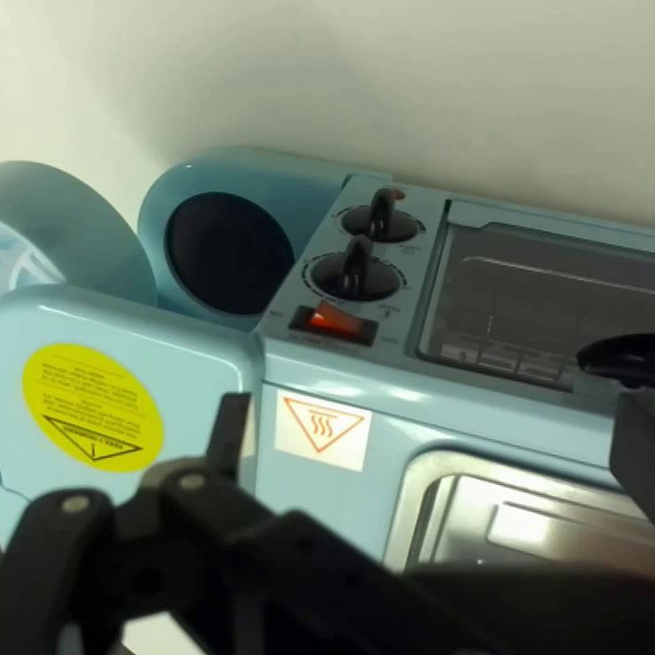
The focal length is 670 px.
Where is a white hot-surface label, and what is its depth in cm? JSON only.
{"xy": [321, 430], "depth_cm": 24.7}
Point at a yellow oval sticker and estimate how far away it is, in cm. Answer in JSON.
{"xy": [93, 407], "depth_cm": 26.3}
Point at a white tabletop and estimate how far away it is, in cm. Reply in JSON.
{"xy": [534, 109], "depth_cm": 35.3}
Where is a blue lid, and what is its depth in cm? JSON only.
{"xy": [188, 364], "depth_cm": 23.6}
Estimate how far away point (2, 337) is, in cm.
25.9
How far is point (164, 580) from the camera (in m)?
0.116
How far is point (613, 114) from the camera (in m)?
0.344
